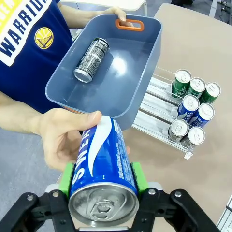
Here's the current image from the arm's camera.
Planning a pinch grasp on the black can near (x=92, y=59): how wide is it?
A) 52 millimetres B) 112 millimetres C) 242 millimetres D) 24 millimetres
A
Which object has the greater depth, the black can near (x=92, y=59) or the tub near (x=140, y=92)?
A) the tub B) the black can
B
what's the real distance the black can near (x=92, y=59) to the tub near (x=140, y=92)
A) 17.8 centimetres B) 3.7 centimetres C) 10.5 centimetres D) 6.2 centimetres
A
